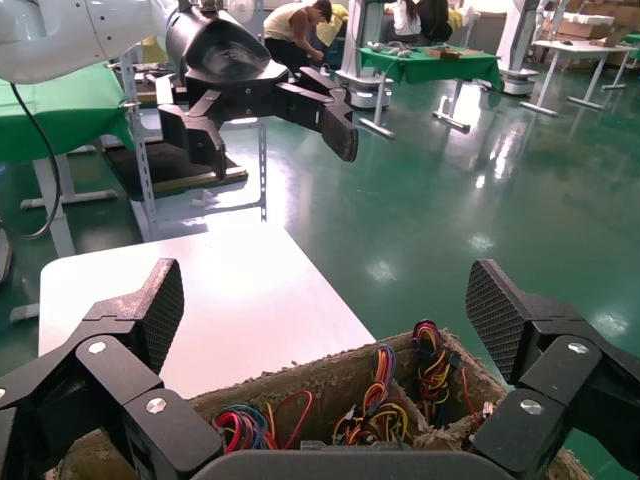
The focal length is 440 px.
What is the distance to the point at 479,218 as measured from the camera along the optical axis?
8.825 ft

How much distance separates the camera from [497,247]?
8.032 feet

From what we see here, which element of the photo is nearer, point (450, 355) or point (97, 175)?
point (450, 355)

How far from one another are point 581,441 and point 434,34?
657.0 centimetres

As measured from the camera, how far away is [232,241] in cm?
109.1

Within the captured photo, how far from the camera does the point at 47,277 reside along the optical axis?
3.018ft

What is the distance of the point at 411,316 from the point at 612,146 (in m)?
3.35

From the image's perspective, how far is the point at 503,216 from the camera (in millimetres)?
2753

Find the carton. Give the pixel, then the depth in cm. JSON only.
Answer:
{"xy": [319, 385], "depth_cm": 42.3}

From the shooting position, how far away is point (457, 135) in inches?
155.27

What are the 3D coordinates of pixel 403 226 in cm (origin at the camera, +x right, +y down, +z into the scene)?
(47.0, -7.6, 251.7)

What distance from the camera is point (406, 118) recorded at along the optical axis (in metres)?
4.25

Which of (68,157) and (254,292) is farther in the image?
(68,157)

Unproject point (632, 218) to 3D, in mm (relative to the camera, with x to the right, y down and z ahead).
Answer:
(2017, -138, 2918)

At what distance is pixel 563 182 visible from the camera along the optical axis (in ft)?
10.78

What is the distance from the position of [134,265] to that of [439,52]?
3.44 m

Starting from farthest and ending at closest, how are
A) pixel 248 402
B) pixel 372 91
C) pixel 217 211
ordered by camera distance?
pixel 372 91, pixel 217 211, pixel 248 402

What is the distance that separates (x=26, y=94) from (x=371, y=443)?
5.121 feet
